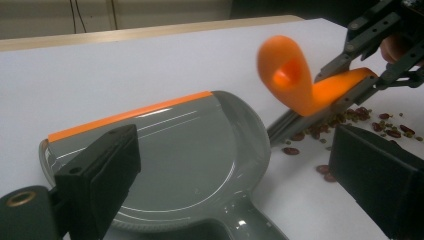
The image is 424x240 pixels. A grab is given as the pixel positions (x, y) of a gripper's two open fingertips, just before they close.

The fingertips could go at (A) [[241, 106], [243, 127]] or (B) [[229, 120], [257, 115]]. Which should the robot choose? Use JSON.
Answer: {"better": "B", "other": "slips"}

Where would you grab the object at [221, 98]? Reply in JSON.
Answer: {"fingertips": [[233, 128], [263, 120]]}

